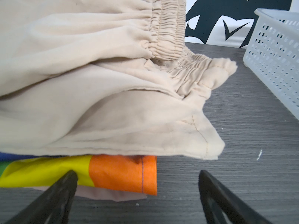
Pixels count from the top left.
In the gripper's camera frame, the direction toward the rainbow-striped shorts @ <52, 169> is up.
Looking through the wrist camera, the vertical separation between the gripper's forward line and the salmon-pink shorts @ <112, 194> is 5.5 centimeters down.
From the end effector fingertips to the white perforated basket @ <282, 48> it is 38.7 centimeters.
